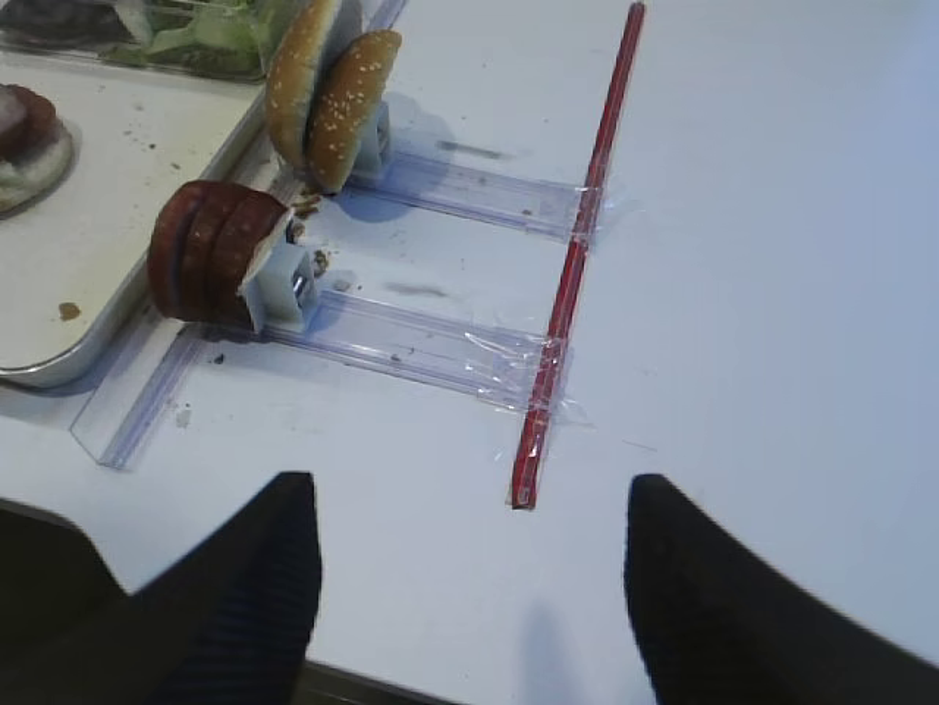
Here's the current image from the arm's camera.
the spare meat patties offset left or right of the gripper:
Left by 0.106 m
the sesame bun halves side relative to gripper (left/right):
Left
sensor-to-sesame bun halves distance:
0.331 m
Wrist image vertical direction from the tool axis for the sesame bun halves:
Up
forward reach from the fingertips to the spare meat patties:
0.190 m
